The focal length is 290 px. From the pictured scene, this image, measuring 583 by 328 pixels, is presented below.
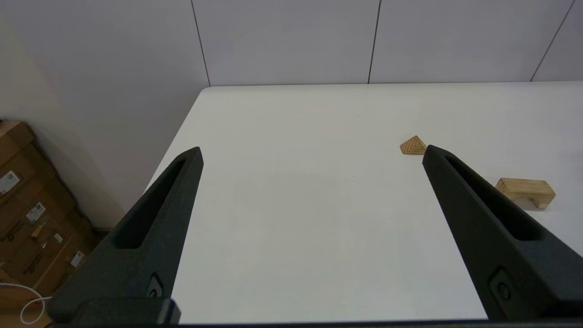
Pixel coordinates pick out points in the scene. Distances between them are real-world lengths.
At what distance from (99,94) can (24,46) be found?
173mm

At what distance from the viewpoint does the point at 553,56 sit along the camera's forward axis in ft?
2.202

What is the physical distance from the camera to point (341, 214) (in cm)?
41.4

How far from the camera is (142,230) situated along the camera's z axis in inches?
3.18

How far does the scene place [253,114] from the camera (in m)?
0.625

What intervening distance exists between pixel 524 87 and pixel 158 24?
0.865 meters

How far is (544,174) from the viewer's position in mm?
466

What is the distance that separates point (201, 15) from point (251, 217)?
0.480 m

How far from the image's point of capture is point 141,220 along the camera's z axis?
81 mm

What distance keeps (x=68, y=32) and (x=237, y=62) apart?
389 millimetres

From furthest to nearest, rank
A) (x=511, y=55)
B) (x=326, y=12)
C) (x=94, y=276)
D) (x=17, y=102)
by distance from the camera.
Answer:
1. (x=17, y=102)
2. (x=511, y=55)
3. (x=326, y=12)
4. (x=94, y=276)

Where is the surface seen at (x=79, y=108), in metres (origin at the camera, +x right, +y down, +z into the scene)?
(-0.598, -0.163, 0.801)

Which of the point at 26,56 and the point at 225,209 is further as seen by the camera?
the point at 26,56

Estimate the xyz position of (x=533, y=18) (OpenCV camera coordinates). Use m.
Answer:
(0.503, -0.316, 0.618)

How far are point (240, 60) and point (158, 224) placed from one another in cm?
68.5

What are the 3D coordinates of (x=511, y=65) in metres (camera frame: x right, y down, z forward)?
(0.507, -0.241, 0.687)

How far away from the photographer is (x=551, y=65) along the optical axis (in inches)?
26.99

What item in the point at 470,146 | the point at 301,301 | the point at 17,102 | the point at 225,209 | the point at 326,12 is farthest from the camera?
the point at 17,102

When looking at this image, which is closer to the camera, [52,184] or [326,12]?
[326,12]

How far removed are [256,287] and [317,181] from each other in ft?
0.622

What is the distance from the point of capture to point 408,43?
2.158 feet

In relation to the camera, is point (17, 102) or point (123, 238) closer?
point (123, 238)

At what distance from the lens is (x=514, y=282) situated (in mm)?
72
